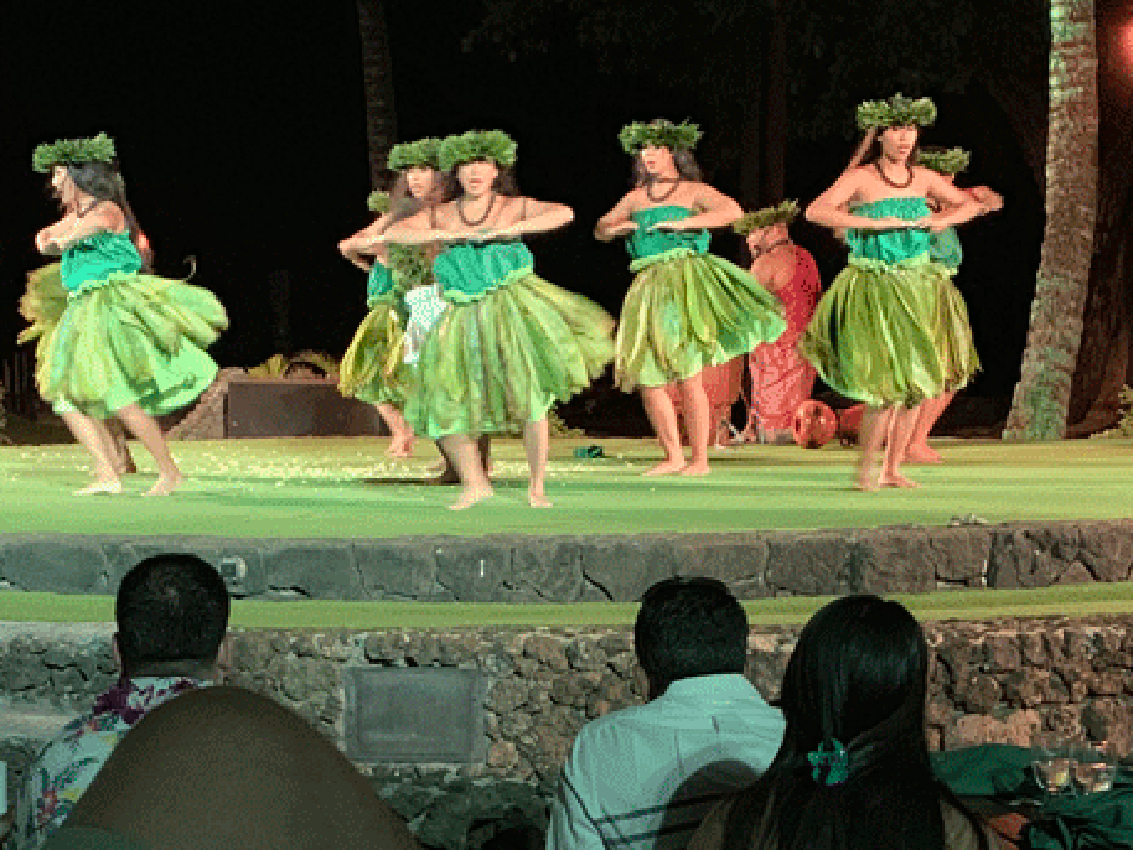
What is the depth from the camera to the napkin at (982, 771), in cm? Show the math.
Edges: (931, 758), (1034, 758)
True span parallel to the image plane: about 20.5 cm
Apparent span = 1034 - 931 = 103 px
Focal length: about 2660 px
Depth = focal length * true span / apparent span = 2660 * 20.5 / 103 = 529.4 cm
